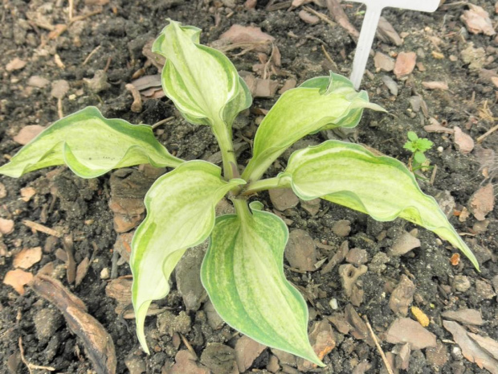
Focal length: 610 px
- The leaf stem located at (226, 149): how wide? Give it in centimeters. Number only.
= 0.9
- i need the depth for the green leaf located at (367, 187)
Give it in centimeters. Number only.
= 37.2
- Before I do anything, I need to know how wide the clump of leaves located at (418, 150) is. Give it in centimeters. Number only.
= 2.0
